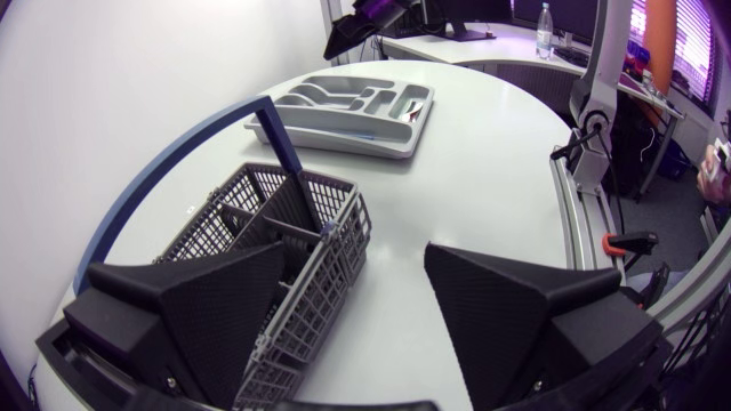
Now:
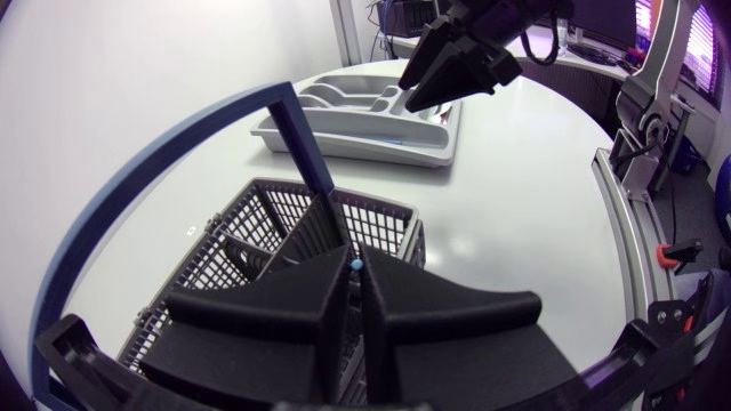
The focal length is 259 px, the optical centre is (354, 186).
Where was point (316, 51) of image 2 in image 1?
[308, 51]
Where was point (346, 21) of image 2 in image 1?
hidden
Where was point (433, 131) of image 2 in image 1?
[399, 128]
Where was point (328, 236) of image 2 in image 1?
[298, 207]
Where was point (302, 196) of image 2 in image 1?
[280, 176]
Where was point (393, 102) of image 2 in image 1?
[369, 101]
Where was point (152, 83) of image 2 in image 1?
[155, 81]
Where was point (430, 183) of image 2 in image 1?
[394, 172]
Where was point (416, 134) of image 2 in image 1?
[384, 130]
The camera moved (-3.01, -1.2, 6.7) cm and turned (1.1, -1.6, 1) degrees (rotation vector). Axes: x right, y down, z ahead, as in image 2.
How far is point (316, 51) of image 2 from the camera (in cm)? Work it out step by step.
Same point in image 1: (308, 51)
Lens distortion: too large to triangulate
Estimated depth ≈ 103.0 cm
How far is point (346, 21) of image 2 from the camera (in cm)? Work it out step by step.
Same point in image 1: hidden, so can't triangulate
Estimated depth ≈ 76.8 cm
